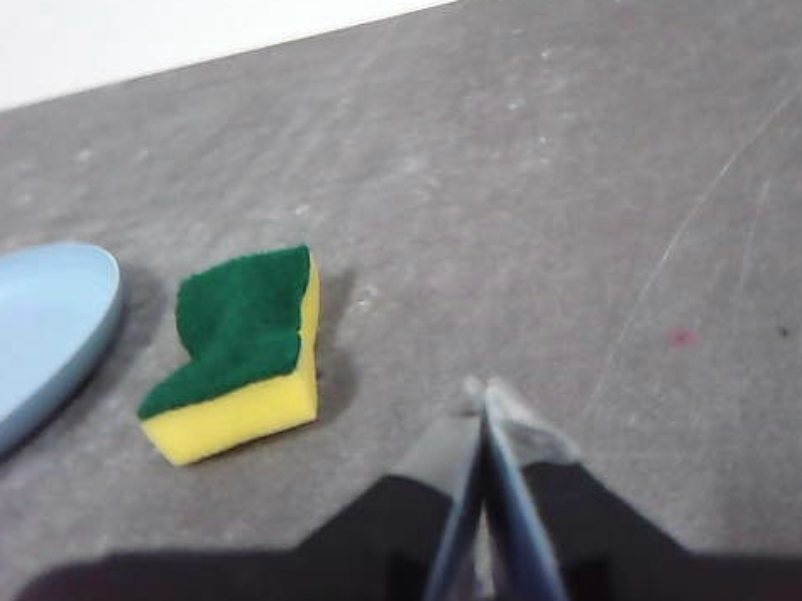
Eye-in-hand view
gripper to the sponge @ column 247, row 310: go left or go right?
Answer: left
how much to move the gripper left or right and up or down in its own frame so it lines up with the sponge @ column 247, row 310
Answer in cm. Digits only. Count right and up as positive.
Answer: -10.7, -7.6
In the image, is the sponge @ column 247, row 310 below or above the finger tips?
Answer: above
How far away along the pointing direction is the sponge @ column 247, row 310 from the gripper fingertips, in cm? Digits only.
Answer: 19.9
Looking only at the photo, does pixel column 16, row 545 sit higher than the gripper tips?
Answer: no
